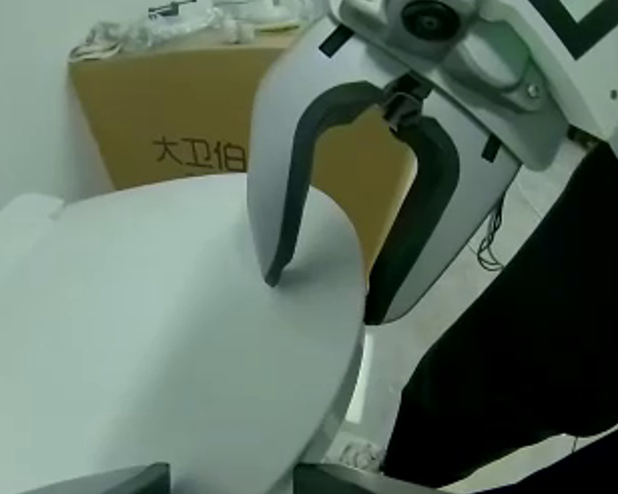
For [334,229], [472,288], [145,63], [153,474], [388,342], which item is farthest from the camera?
[472,288]

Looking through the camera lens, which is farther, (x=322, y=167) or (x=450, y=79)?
(x=322, y=167)

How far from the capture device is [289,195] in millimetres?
126

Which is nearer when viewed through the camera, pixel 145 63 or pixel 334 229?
pixel 334 229

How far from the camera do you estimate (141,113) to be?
64.3cm

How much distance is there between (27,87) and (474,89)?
0.817 m

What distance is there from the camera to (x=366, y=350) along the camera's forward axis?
848 mm

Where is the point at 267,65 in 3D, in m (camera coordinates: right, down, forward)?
(-0.061, -0.336, 0.540)

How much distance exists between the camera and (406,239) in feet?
0.425

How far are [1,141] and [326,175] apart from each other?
0.706m

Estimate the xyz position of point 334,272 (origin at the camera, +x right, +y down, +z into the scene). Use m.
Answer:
(0.013, 0.012, 0.154)

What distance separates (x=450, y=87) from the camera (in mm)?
109

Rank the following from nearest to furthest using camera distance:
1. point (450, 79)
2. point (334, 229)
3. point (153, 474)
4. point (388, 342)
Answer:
point (153, 474)
point (450, 79)
point (334, 229)
point (388, 342)

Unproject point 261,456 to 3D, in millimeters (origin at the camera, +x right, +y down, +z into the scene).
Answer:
(-13, 67, 83)

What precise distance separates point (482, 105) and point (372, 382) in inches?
31.57

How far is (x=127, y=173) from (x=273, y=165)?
2.744 ft

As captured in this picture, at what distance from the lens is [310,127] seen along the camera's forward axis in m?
0.119

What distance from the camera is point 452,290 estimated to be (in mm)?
1067

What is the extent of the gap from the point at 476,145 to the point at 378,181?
55.7 centimetres

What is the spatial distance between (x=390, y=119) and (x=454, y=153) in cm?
2.9

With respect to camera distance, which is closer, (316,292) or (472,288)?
(316,292)

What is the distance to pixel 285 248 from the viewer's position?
13.2 cm

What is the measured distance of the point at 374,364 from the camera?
2.701 feet
